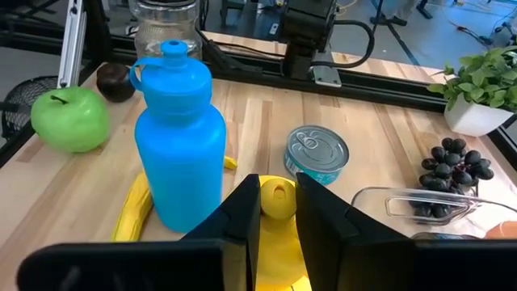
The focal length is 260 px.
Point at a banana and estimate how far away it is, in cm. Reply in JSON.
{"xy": [132, 212], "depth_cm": 25.9}
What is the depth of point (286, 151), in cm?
36.0
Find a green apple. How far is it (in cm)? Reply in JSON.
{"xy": [69, 117], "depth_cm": 29.1}
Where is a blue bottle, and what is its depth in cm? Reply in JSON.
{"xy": [179, 162], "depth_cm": 19.5}
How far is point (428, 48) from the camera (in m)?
2.958
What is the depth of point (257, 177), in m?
0.102
